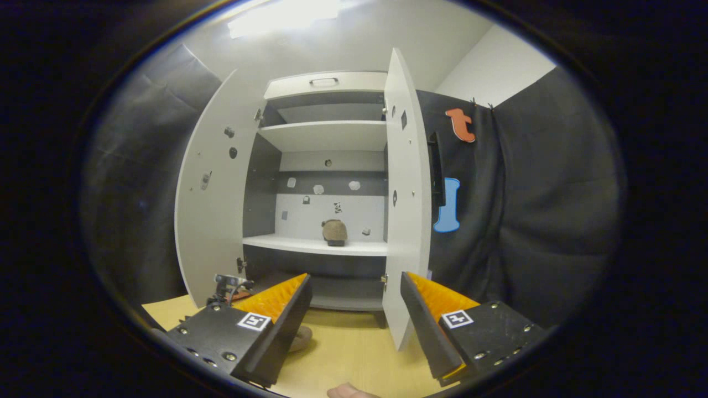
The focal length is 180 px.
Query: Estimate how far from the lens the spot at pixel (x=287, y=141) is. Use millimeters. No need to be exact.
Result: 685 mm
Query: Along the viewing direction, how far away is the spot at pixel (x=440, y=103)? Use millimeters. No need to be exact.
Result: 881 mm
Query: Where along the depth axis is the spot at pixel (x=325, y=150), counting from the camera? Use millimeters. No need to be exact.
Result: 824 mm
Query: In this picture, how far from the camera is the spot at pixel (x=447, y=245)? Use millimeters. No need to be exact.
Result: 845 mm
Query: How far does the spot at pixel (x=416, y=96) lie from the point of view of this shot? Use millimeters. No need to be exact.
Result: 248 mm
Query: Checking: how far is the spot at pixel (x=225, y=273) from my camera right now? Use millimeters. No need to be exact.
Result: 377 mm
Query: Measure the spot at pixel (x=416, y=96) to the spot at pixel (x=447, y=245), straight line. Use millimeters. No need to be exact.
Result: 862 mm
